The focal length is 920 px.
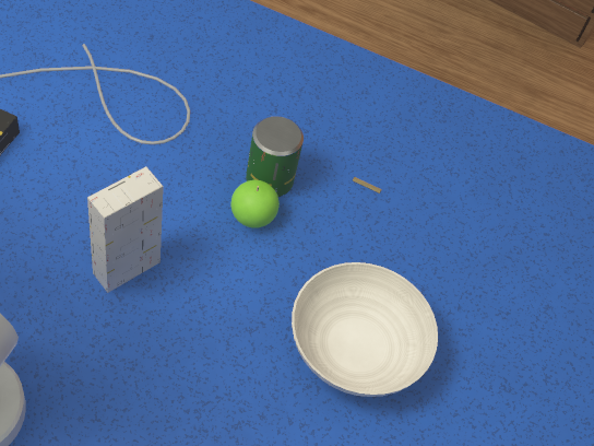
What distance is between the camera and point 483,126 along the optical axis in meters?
1.540

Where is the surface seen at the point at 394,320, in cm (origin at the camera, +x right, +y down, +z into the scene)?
(13.5, 13.5, 129.1)

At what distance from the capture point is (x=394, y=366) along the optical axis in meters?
1.255

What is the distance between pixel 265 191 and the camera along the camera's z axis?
1322 millimetres

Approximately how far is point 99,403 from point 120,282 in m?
0.176

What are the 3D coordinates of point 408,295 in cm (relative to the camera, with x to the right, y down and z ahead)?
(15.3, 10.0, 128.1)

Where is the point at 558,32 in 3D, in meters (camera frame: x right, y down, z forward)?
(0.750, -0.548, 2.685)

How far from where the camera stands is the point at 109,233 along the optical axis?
115.1 cm

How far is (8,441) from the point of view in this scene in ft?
3.649

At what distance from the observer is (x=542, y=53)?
2661mm

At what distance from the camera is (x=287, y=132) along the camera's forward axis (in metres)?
1.329

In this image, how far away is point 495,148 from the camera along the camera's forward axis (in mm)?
1517

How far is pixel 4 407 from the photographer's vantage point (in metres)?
1.116
